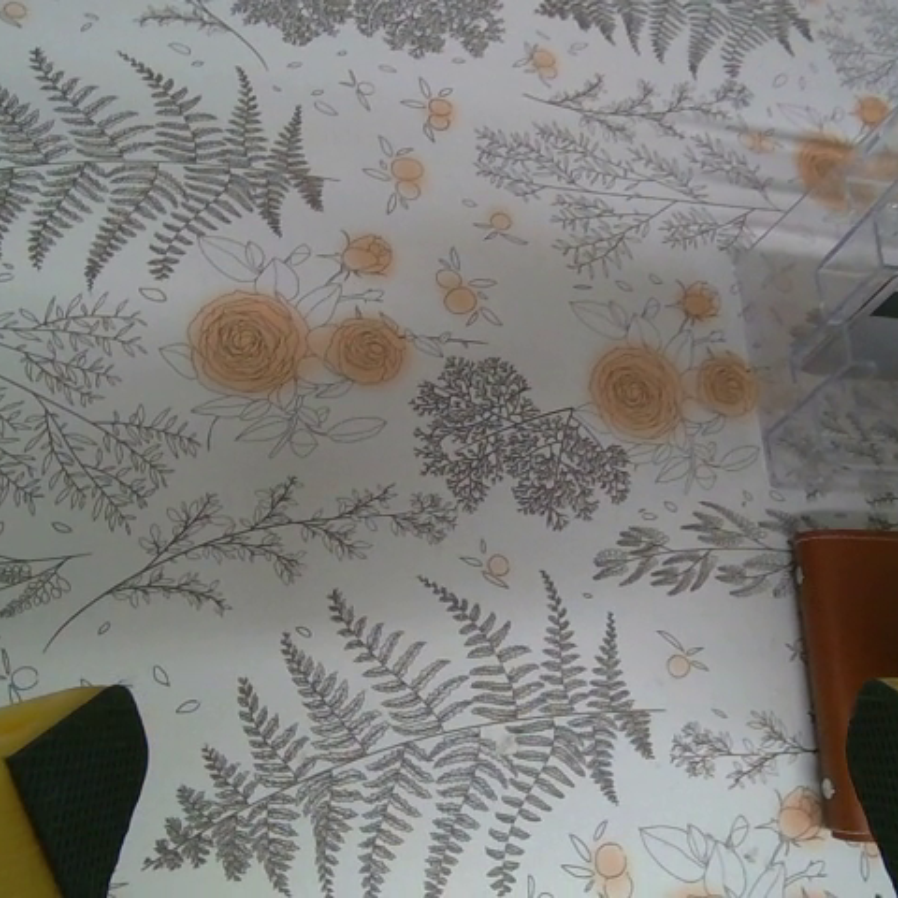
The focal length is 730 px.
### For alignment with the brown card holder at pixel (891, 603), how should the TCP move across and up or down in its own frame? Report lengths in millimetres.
right by 149; down by 94

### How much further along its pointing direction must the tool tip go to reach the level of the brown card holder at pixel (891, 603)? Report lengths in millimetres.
145

